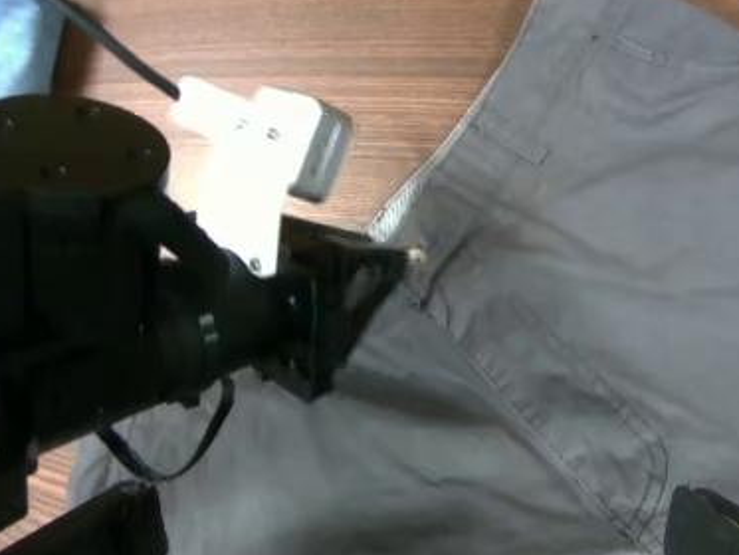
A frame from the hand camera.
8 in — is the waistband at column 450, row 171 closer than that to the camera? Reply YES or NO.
NO
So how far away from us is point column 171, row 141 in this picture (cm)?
~45.1 cm
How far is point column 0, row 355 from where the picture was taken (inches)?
~7.5 in
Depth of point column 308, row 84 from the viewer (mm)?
~419 mm
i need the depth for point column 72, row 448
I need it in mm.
~443 mm
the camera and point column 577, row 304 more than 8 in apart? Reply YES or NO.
YES
